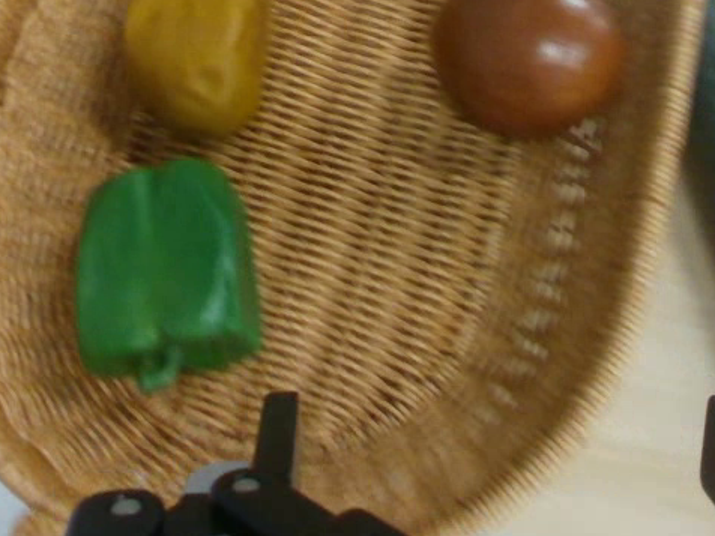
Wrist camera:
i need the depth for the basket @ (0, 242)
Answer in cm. 36.0 centimeters
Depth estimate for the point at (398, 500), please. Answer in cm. 34.4 centimeters
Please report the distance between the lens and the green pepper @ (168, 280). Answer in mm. 326 millimeters
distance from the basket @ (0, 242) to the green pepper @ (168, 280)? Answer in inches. 3.2 inches
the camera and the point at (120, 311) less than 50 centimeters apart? Yes
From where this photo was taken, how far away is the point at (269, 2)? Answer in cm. 38.2 centimeters
